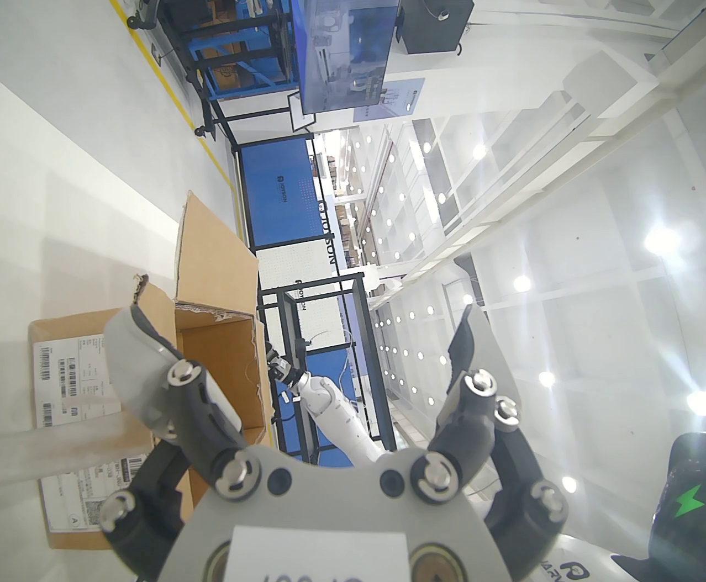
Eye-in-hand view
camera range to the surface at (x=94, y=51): 1116 mm
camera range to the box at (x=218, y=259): 356 mm
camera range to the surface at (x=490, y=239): 4689 mm
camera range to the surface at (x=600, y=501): 4001 mm
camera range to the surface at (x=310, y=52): 2048 mm
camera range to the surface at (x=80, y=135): 1008 mm
